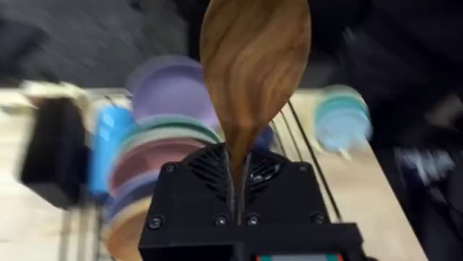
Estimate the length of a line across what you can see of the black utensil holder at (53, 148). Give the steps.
Physical span: about 15.6 cm
Edge pixels: (47, 201), (71, 100)
Span in pixels = sqrt((71 - 47)^2 + (201 - 100)^2) = 104 px
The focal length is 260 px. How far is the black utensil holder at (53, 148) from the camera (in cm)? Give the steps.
Distance from the camera = focal length * physical span / span in pixels = 260 * 15.6 / 104 = 39.0 cm
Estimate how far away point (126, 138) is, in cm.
38.0
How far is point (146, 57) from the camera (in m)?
1.918
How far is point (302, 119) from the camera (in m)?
0.653
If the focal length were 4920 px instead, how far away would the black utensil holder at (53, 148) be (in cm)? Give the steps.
Distance from the camera = focal length * physical span / span in pixels = 4920 * 15.6 / 104 = 738.0 cm
